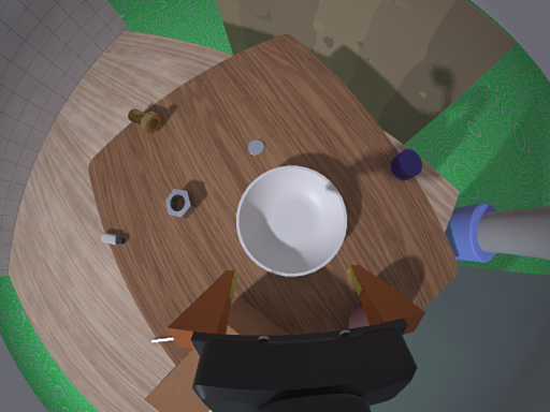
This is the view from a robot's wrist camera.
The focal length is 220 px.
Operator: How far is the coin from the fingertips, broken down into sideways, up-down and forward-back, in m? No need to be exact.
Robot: left by 0.03, up by 0.06, forward by 0.16
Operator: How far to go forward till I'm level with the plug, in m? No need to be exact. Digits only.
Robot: 0.10
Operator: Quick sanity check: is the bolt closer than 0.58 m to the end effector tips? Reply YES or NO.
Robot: YES
